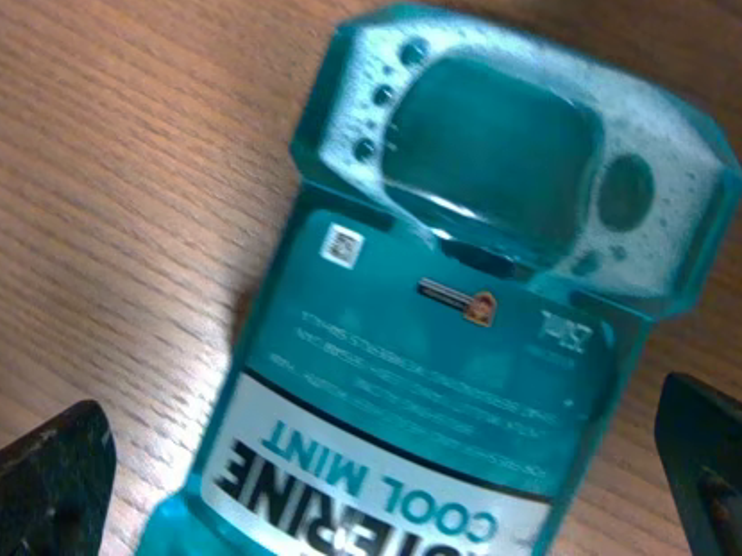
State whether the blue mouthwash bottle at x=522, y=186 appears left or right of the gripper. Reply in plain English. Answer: In this image, the blue mouthwash bottle at x=522, y=186 sits on the gripper's right.
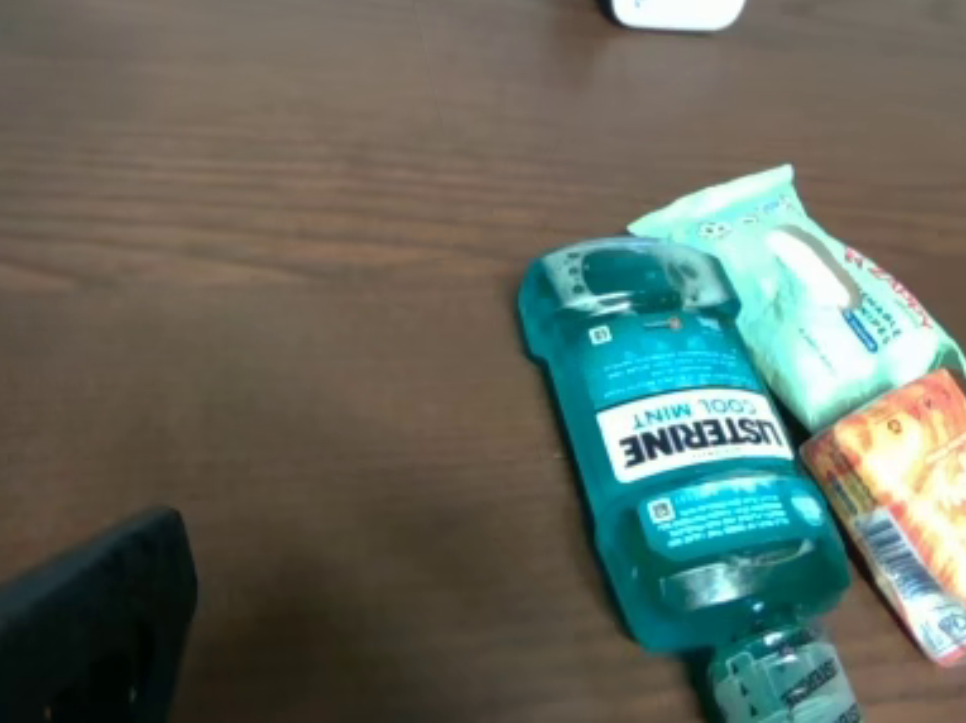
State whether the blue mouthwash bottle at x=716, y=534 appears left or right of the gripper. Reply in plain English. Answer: In this image, the blue mouthwash bottle at x=716, y=534 sits on the gripper's right.
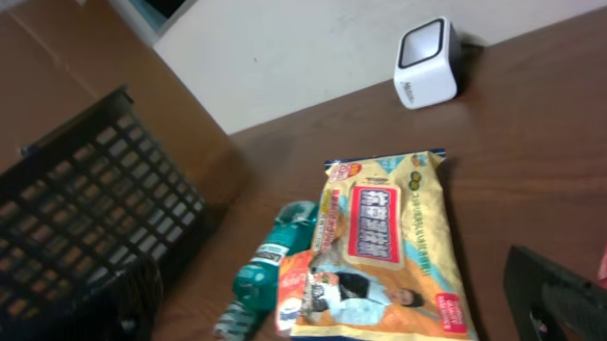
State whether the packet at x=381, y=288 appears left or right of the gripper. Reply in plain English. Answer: In this image, the packet at x=381, y=288 sits on the gripper's right.
